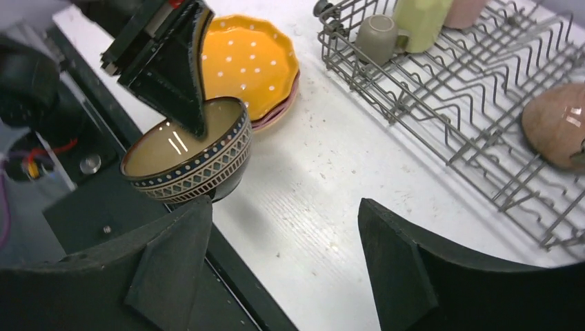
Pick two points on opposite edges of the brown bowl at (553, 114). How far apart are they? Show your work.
Actual span ≈ 10.6 cm
Edges: (552, 88), (552, 164)
Span in the image = 164 - 88 = 76 px
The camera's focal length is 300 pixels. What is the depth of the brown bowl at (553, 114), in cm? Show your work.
Depth = focal length * actual span / span in the image = 300 * 10.6 / 76 = 41.8 cm
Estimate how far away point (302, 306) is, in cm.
35.9
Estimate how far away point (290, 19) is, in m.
0.554
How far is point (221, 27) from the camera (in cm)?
46.9
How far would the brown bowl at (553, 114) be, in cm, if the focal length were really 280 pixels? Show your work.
Depth = focal length * actual span / span in the image = 280 * 10.6 / 76 = 39.1 cm
